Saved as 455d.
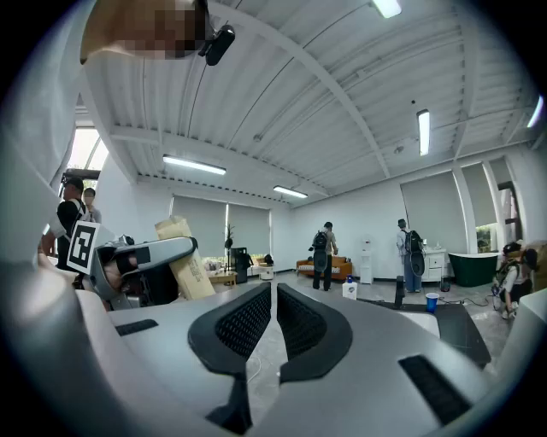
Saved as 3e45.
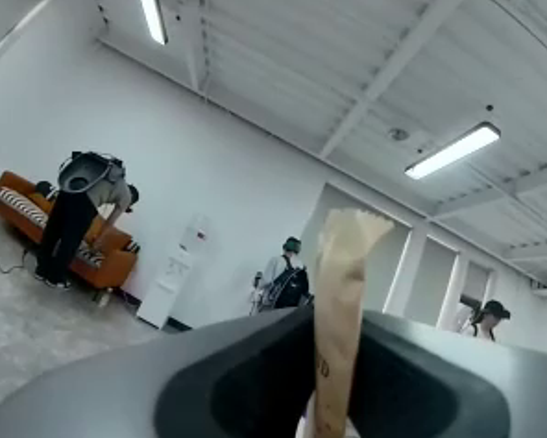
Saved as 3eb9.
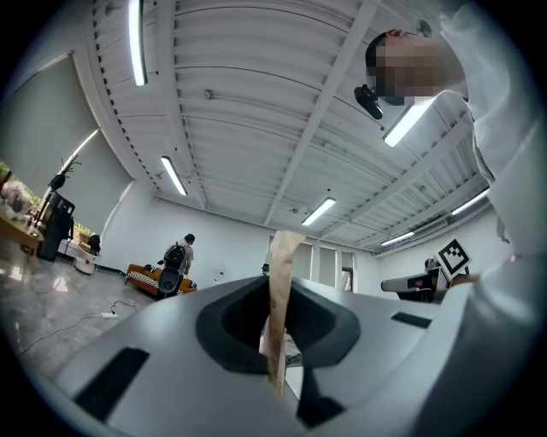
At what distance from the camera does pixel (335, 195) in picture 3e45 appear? ~369cm.
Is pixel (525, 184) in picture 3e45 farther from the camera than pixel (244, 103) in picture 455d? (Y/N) Y.
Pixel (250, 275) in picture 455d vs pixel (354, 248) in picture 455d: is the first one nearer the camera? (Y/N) N.
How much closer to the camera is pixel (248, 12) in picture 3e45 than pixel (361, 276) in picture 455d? 70cm.
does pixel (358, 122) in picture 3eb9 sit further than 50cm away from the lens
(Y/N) Y.
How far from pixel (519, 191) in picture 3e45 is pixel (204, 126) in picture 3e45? ~385cm.
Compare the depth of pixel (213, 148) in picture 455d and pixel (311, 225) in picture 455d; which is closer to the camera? Pixel (213, 148) in picture 455d.
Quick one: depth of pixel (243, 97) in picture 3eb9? ~122cm.
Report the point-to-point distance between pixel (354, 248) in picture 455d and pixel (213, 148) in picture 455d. ~425cm.
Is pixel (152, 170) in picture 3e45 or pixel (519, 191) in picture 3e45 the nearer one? Pixel (519, 191) in picture 3e45.
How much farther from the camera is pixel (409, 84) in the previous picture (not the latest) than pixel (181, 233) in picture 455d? 184cm.
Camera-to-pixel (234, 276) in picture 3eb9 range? ~316cm.
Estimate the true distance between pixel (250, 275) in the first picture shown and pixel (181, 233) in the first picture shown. ~440cm.
